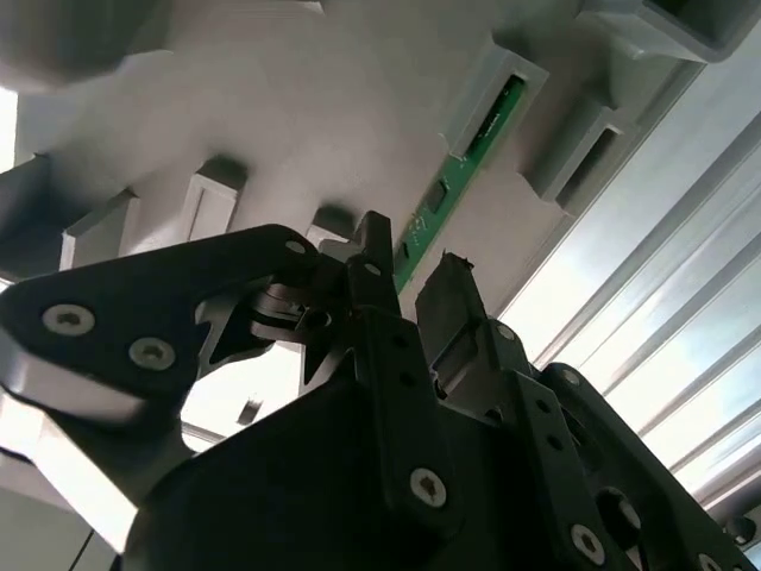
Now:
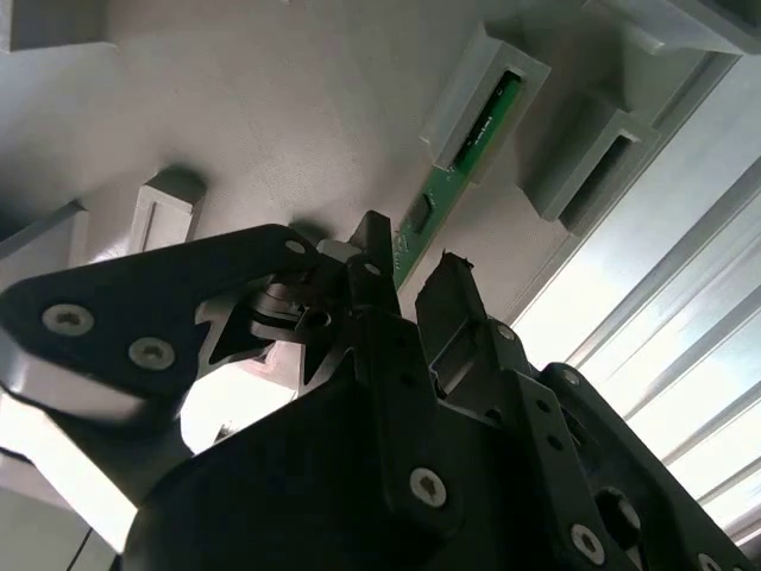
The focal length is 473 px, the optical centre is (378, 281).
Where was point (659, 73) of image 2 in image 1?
[640, 76]
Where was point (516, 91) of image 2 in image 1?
[520, 91]
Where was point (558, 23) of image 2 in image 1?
[554, 34]
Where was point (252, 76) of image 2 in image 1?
[292, 79]
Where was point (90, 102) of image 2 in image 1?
[148, 101]
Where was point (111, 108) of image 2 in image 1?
[165, 106]
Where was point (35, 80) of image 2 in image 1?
[100, 82]
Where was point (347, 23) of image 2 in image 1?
[375, 33]
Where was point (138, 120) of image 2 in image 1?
[189, 117]
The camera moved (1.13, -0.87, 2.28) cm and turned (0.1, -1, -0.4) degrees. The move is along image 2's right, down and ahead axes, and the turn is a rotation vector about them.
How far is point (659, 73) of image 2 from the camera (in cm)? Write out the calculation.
Match in image 1: (640, 76)
Lens distortion: small
With the camera's turn undone = (640, 76) rotated by (-0.1, 1, 0.4) degrees = (652, 77)
Parallax in x = 652 - 659 = -7 px, too small to triangulate
Estimated depth ≈ 13.8 cm
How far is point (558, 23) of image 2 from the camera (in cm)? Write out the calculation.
Match in image 1: (554, 34)
Lens distortion: small
With the camera's turn undone = (554, 34) rotated by (-0.1, 1, 0.4) degrees = (565, 35)
Parallax in y = 35 - 23 = 12 px
Pixels from centre = 35 - 281 = -246 px
Depth = (focal length · move down - pixels from centre · move ahead) / parallax = (473 · (-0.87) - (-246) · 2.28) / 12 = (-411.51 - (-560.88)) / 12 = 149.37 / 12 = 12.4 cm
